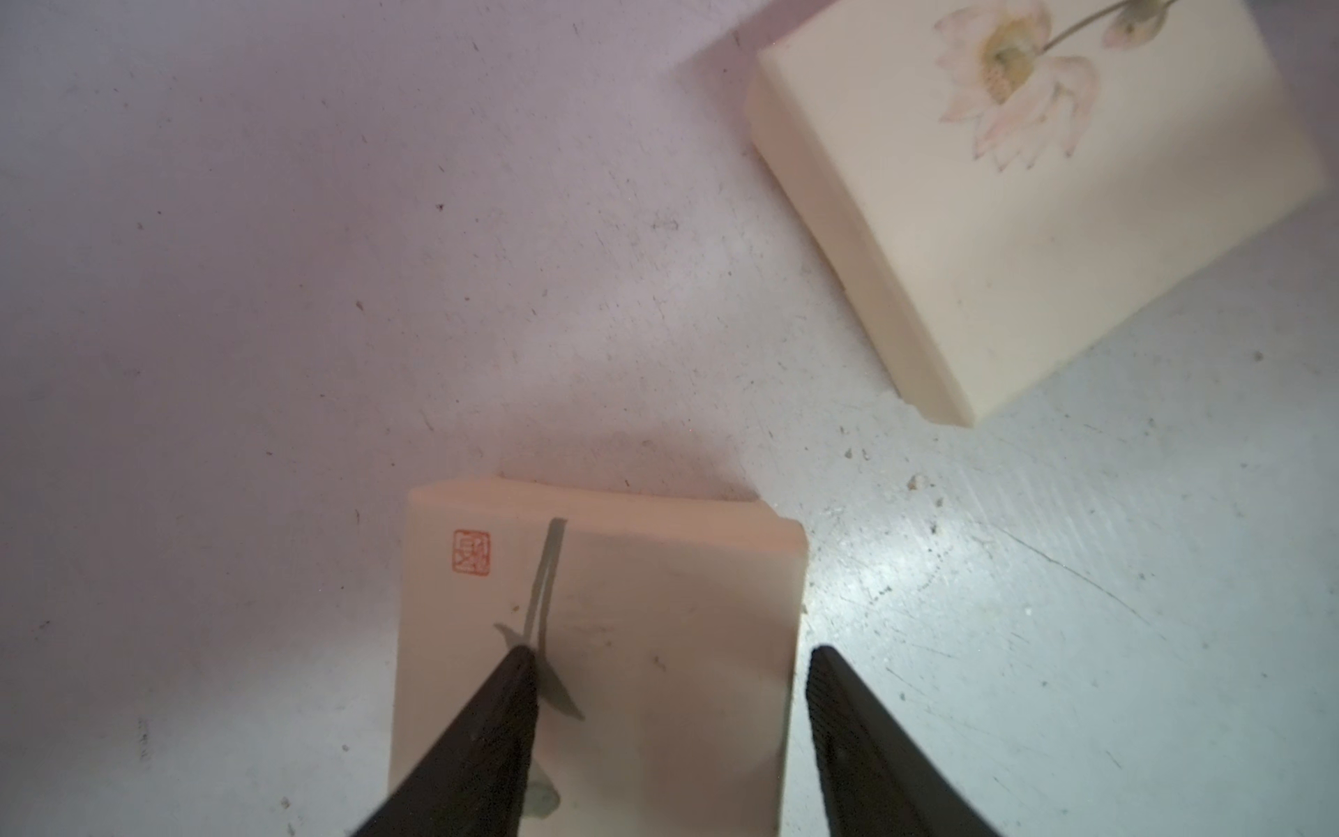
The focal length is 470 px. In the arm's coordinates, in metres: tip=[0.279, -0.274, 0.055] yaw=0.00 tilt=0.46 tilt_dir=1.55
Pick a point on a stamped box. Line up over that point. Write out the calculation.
Stamped box: pixel (653, 572)
Spot straight below the gripper: (671, 667)
Offset right in the image ≈ -0.003 m
Offset up in the image ≈ 0.019 m
Image right, in the arm's axes = (cos(yaw), sin(yaw)) = (cos(0.00), sin(0.00)) = (1.000, 0.000)
Image up, in the arm's axes = (-sin(yaw), cos(yaw)) = (0.000, 1.000)
Move = offset right × image right + offset up × image up = -0.003 × (1.000, 0.000) + 0.019 × (0.000, 1.000) = (-0.003, 0.019) m
New position = tip + move = (0.279, -0.274) + (-0.003, 0.019) = (0.276, -0.255) m
Distance to move = √((-0.003)² + 0.019²) = 0.019 m
Lined up to begin with (within 0.02 m)? 0.019 < 0.02, so yes
